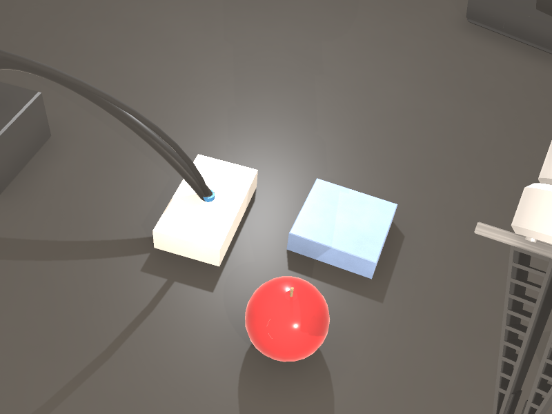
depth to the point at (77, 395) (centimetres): 51.8
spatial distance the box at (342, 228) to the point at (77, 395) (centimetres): 28.7
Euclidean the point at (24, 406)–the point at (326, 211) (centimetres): 32.6
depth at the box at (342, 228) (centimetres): 63.4
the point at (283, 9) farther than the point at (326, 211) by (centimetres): 32.4
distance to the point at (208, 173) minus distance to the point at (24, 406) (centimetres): 16.0
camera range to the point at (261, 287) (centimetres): 53.9
